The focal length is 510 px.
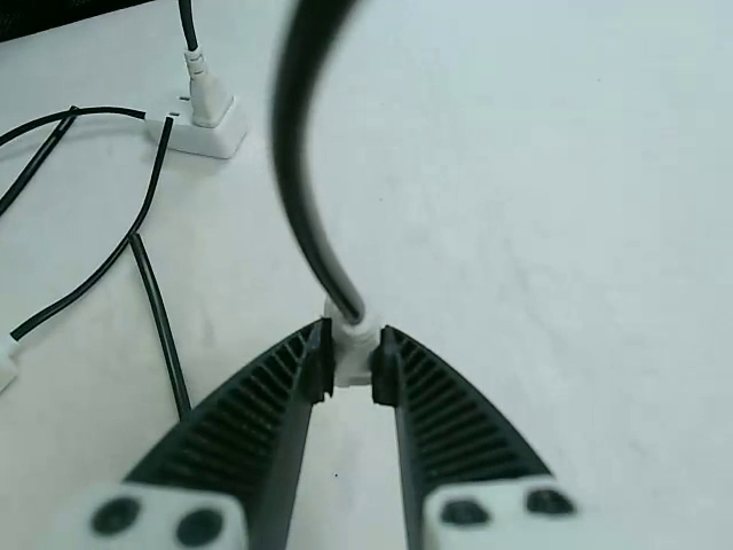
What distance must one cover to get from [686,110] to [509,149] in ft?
0.320

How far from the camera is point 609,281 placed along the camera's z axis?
0.752 ft

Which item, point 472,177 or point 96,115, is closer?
point 472,177

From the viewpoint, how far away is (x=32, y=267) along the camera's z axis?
0.892 ft

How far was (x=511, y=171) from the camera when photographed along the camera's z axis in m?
0.270

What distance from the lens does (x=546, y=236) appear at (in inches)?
9.66

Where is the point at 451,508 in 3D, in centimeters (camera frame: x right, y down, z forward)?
(1.1, 3.4, 7.5)

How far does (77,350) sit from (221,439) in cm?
18.6

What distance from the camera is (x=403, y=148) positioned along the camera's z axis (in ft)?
0.940

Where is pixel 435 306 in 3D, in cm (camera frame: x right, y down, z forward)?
(2.6, 1.4, 23.2)

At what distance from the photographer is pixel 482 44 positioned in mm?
327

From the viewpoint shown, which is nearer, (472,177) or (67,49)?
(472,177)

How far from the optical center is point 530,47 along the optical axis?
32.0cm

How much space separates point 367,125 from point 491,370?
0.162m

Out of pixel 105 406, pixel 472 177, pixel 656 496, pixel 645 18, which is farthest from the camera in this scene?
pixel 645 18

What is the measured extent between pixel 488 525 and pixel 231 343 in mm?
181

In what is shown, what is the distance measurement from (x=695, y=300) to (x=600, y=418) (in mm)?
70

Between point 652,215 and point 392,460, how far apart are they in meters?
0.165

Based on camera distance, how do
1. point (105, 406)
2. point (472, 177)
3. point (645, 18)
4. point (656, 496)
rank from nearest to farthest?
point (656, 496) → point (105, 406) → point (472, 177) → point (645, 18)

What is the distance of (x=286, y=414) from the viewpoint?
0.103 metres

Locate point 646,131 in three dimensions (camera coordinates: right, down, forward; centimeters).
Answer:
(14.2, -7.6, 27.4)

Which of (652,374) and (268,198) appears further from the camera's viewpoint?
(268,198)

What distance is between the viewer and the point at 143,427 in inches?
8.56
